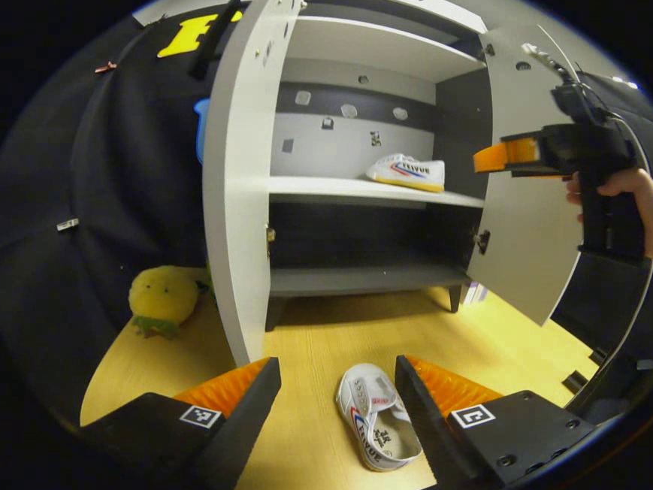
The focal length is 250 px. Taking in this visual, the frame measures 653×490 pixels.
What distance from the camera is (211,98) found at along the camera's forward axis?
0.102 meters

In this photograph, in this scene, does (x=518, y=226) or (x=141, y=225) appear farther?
(x=141, y=225)

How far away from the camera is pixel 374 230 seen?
0.702 m

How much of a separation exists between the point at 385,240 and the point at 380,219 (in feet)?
0.235

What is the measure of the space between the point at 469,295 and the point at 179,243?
0.930 m

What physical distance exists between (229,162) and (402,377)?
0.591ft

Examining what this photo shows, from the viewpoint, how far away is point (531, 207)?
1.061 feet

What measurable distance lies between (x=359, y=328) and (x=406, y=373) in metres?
0.404

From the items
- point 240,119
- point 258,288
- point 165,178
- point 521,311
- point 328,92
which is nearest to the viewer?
point 240,119

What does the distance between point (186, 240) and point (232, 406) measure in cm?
77.3

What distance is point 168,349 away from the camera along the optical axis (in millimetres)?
365

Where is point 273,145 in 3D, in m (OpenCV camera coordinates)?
(-0.148, -0.310, 0.596)

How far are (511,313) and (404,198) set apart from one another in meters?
0.519

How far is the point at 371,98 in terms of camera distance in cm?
56.9

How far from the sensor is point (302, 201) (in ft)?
2.138

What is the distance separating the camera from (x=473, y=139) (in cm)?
46.8

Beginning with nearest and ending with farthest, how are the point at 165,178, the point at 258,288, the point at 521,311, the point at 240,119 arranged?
the point at 240,119 → the point at 258,288 → the point at 521,311 → the point at 165,178

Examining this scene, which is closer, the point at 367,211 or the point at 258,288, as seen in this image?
the point at 258,288

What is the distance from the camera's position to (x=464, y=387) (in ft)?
0.278

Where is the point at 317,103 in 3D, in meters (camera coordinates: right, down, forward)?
(-0.029, -0.449, 0.563)

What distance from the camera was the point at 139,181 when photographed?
0.610m

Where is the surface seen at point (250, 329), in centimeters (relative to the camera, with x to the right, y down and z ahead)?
(-7.4, 9.2, 21.1)

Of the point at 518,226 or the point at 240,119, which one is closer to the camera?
the point at 240,119
